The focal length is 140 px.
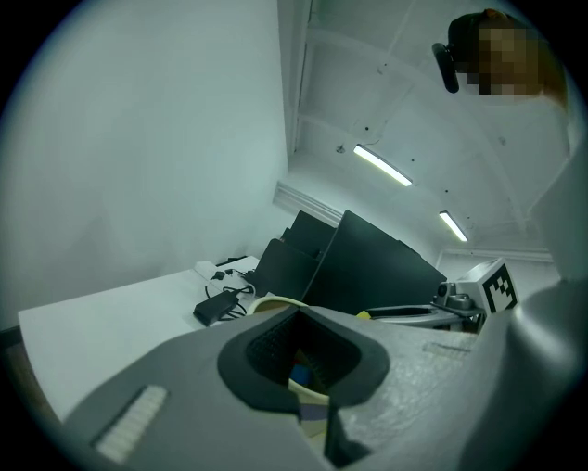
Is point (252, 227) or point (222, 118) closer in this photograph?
point (222, 118)

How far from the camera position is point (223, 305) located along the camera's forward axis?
12.74 inches

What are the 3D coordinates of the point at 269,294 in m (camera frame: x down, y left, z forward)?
(0.224, 0.094, 0.504)

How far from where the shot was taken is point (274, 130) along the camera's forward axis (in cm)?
164.9

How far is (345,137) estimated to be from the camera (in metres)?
2.313

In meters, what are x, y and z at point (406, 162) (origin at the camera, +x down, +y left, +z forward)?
(-1.446, -2.213, 2.123)

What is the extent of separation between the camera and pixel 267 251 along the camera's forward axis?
0.512m

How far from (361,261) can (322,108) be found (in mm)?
3032

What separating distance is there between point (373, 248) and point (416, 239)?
13.349 ft

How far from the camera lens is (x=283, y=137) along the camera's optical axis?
2044 millimetres

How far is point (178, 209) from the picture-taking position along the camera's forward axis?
0.910 meters

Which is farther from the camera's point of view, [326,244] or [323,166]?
[323,166]

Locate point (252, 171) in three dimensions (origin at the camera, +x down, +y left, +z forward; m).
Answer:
(-0.862, 0.560, 1.765)

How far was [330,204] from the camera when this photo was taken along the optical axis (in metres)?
3.151

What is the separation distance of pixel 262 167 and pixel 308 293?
2072 mm

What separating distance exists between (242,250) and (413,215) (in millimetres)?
4426

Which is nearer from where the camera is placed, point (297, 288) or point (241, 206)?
point (297, 288)

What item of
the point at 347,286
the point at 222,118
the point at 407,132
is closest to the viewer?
the point at 347,286

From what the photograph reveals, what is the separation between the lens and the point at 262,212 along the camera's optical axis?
2.962 metres

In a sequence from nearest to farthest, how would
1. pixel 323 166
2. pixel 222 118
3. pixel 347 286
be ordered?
1. pixel 347 286
2. pixel 222 118
3. pixel 323 166

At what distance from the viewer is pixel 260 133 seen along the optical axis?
1.408 m

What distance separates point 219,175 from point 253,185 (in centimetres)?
84.3

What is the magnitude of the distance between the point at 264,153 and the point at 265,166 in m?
0.261
